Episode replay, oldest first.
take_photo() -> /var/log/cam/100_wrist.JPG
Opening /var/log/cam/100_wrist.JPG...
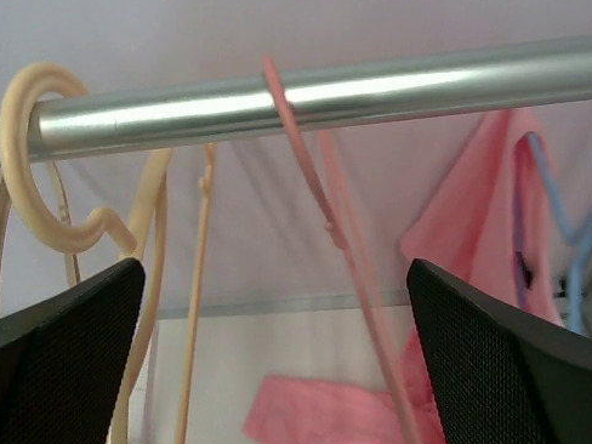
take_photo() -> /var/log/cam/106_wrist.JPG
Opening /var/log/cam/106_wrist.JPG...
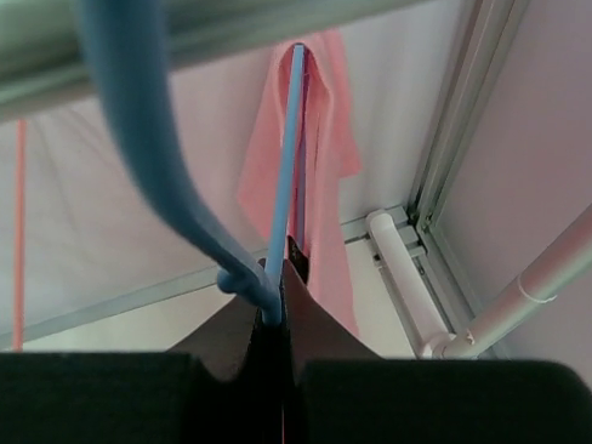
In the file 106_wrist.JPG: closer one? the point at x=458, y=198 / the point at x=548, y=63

Pretty sure it's the point at x=548, y=63.

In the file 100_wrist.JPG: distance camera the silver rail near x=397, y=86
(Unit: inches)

Looks like 5.6 inches.

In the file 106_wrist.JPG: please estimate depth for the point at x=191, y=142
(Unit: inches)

15.0 inches, roughly.

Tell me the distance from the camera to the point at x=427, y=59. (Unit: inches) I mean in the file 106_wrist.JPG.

15.3 inches or so.

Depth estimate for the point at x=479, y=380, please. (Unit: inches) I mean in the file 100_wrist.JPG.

Its depth is about 4.0 inches.

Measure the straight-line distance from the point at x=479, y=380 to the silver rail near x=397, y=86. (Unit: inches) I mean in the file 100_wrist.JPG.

Looks like 3.3 inches.

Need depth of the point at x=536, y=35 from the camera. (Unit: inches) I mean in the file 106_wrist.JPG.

Close to 13.1 inches.

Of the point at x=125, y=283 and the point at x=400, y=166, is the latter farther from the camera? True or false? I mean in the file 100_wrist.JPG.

True

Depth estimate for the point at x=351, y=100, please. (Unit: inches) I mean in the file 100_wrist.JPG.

The point at x=351, y=100 sits about 5.6 inches away.

